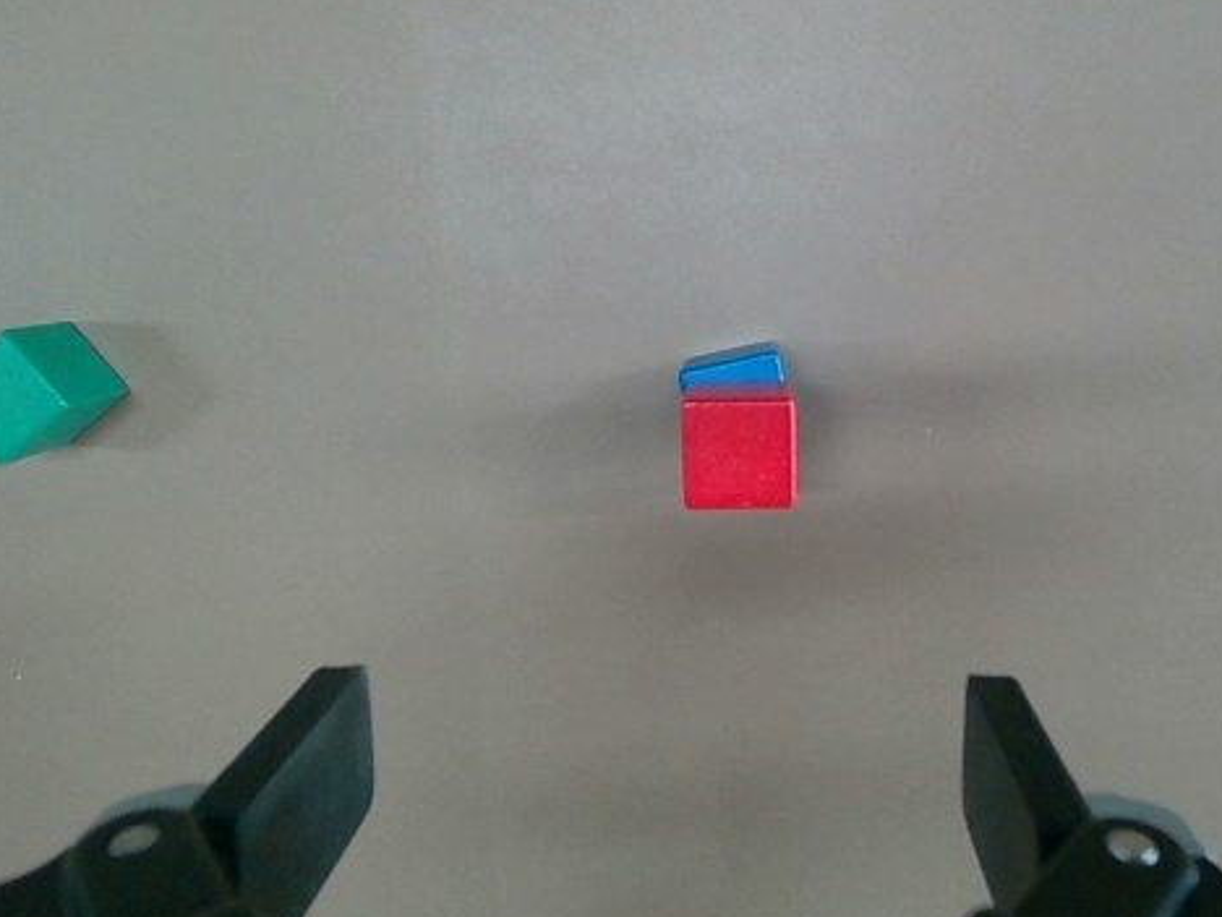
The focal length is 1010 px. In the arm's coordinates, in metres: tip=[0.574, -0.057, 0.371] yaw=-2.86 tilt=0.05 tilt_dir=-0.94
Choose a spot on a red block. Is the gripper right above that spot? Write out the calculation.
Red block: at (740, 427)
Going straight down, the gripper lands at: (723, 420)
Offset right in the image: about 0.007 m
Offset up in the image: about -0.003 m
Image right, in the arm's axes = (cos(yaw), sin(yaw)) = (cos(-2.86), sin(-2.86)) = (-0.961, -0.278)
Image up, in the arm's axes = (-sin(yaw), cos(yaw)) = (0.278, -0.961)
Move = offset right * image right + offset up * image up = 0.007 * (-0.961, -0.278) + (-0.003) * (0.278, -0.961) = (-0.008, 0.001) m
Target = tip + move = (0.574, -0.057) + (-0.008, 0.001) = (0.566, -0.056) m
Distance to move = sqrt((-0.008)^2 + 0.001^2) = 0.008 m
Lined up (within 0.02 m)? 0.008 < 0.02, so yes
